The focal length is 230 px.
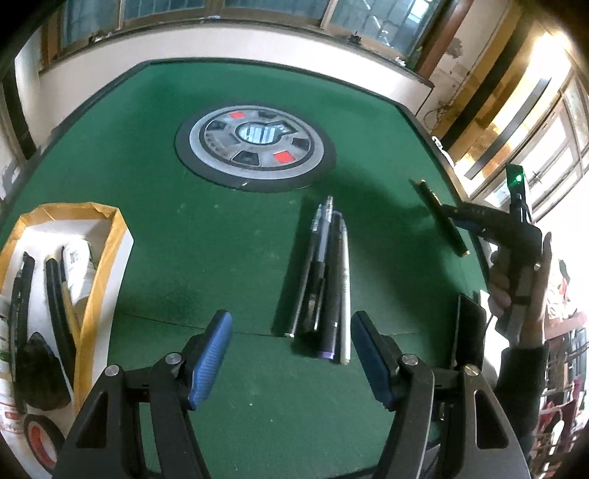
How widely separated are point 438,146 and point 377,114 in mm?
928

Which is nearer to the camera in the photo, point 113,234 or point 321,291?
point 113,234

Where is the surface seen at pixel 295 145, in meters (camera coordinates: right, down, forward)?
(0.005, -0.152, 0.293)

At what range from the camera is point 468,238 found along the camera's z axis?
0.312m

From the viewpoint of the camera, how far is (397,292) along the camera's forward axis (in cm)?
21.9

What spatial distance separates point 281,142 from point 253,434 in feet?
1.088

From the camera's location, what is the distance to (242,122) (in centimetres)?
29.4

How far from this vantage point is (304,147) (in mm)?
295

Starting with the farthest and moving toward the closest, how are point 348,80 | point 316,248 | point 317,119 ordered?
point 348,80 → point 317,119 → point 316,248

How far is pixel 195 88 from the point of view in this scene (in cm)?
33.3

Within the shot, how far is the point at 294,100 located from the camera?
1.237ft

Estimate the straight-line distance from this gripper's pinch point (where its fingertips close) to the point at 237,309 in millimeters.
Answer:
61

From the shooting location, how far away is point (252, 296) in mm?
182

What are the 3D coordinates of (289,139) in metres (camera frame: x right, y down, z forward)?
(-0.002, -0.165, 0.297)

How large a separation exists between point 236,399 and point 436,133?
1.779 metres

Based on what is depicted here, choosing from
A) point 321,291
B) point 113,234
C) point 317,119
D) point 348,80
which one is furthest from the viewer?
point 348,80

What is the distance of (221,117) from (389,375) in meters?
0.368

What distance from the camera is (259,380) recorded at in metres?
0.150

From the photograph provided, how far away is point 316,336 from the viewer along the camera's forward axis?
0.175m

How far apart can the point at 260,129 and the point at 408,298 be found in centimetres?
29.9

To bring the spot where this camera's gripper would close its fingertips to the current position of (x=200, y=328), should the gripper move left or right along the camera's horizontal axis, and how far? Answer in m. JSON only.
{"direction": "left", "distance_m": 0.070}

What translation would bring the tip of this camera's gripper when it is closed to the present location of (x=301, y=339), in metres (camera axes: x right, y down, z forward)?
(0.009, 0.035, 0.043)

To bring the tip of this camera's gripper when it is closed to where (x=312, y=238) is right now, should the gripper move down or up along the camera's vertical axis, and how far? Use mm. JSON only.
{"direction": "up", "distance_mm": 49}

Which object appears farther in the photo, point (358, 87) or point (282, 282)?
point (358, 87)

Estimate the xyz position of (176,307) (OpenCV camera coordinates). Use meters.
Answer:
(-0.091, 0.043, 0.160)

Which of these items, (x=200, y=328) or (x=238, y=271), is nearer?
(x=200, y=328)

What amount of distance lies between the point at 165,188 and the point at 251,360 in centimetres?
19.1
